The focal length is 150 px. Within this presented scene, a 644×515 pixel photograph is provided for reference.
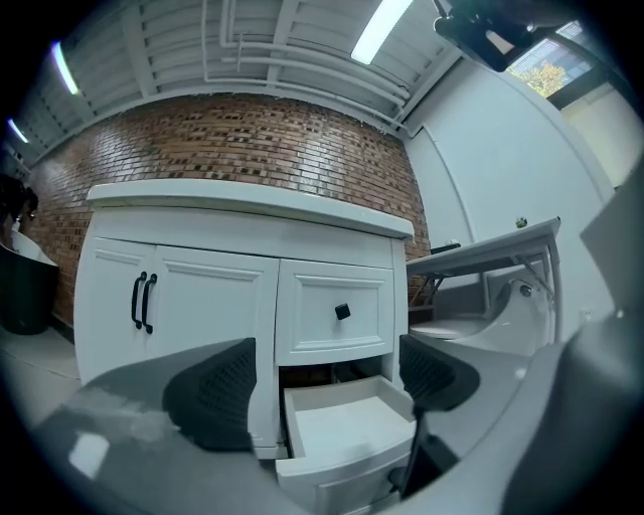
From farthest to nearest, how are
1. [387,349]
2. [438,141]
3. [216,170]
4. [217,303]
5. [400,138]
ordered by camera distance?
[400,138]
[438,141]
[216,170]
[387,349]
[217,303]

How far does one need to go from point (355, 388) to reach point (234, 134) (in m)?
1.639

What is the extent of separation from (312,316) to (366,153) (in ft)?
4.938

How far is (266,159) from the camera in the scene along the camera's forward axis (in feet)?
3.013

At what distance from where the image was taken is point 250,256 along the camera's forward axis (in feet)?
0.947

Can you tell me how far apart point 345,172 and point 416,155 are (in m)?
1.032

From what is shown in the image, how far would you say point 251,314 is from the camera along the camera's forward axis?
265mm

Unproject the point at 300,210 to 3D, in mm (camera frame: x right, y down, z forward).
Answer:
(-52, -102, 312)

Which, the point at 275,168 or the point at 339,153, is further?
the point at 339,153

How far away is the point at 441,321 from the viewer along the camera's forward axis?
2.237 ft

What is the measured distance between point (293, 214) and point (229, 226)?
0.140m

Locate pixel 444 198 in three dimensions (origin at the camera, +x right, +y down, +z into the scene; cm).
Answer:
(103.2, -52.2, 106.7)

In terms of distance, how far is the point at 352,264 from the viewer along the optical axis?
1.168 ft

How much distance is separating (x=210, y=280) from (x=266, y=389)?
0.797ft

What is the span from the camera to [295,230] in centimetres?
33.3

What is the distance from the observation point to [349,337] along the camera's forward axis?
31.1cm

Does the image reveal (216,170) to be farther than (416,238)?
No

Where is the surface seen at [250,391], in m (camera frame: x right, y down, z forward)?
(-0.042, 0.075, 0.064)

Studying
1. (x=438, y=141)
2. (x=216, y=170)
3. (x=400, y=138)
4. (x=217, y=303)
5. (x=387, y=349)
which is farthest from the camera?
(x=400, y=138)

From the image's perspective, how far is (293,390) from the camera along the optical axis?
0.802 ft

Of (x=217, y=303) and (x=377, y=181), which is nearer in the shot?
(x=217, y=303)

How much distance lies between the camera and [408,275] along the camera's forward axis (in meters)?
0.773

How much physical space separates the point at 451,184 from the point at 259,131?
1.672m
